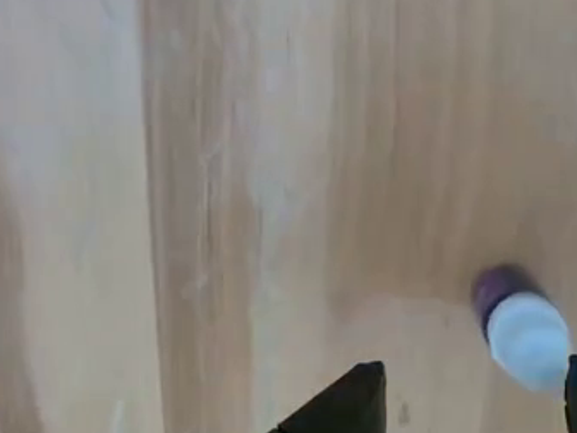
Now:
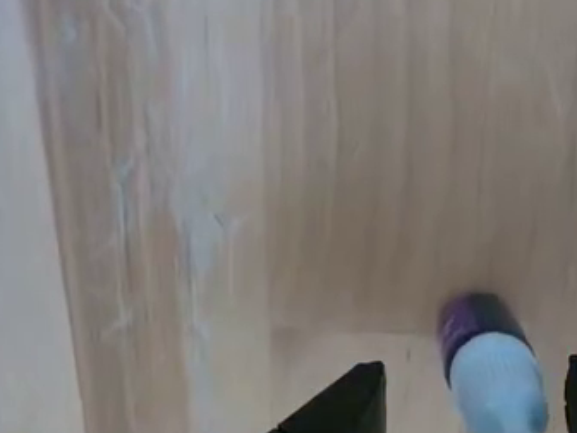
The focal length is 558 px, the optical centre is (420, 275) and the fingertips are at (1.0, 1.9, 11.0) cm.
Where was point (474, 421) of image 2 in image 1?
[509, 365]
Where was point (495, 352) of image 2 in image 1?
[526, 308]
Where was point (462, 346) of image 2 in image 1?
[497, 306]
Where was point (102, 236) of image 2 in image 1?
[188, 207]
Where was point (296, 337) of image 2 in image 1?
[348, 300]
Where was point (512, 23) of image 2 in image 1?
[545, 39]
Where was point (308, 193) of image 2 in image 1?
[366, 178]
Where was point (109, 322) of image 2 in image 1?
[188, 282]
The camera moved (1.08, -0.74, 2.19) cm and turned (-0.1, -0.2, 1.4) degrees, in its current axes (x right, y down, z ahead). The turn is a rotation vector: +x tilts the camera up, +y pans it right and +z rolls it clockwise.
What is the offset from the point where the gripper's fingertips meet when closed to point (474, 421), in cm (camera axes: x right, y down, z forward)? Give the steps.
Same point in image 1: (509, 365)
Lens distortion: small
Without the rotation = (509, 365) rotated by (0.1, 0.2, -1.4) degrees = (513, 362)
Parallax in y = 362 - 421 = -59 px
Pixels from centre = 362 - 275 = 87 px
Depth = (focal length * move down - pixels from centre * move ahead) / parallax = (558 * (-0.74) - 87 * 2.19) / (-59) = (-412.92 - 190.53) / (-59) = -603.45 / (-59) = 10.2 cm
Right of the camera = (x - centre x) * depth / focal length = (474 - 420) * 10.2 / 558 = 1.0 cm
Down from the camera = (y - centre y) * depth / focal length = (421 - 275) * 10.2 / 558 = 2.7 cm
Offset = (right, down, depth) - fingertips = (1.0, 2.7, 10.2) - (1.0, 1.9, 11.0) = (0.0, 0.8, -0.8) cm
Between the fingers? yes
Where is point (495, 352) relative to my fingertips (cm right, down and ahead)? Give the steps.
Same point in image 1: (526, 308)
Lens distortion: small
Without the rotation = (526, 308) rotated by (0.1, 0.2, -1.4) degrees = (529, 304)
Parallax in y = 304 - 352 = -48 px
Pixels from centre = 304 - 275 = 29 px
Depth = (focal length * move down - pixels from centre * move ahead) / parallax = (558 * (-0.74) - 29 * 2.19) / (-48) = (-412.92 - 63.51) / (-48) = -476.43 / (-48) = 9.9 cm
Right of the camera = (x - centre x) * depth / focal length = (495 - 420) * 9.9 / 558 = 1.3 cm
Down from the camera = (y - centre y) * depth / focal length = (352 - 275) * 9.9 / 558 = 1.4 cm
Offset = (right, down, depth) - fingertips = (1.3, 1.4, 9.9) - (1.0, 1.9, 11.0) = (0.3, -0.5, -1.1) cm
Between the fingers? yes
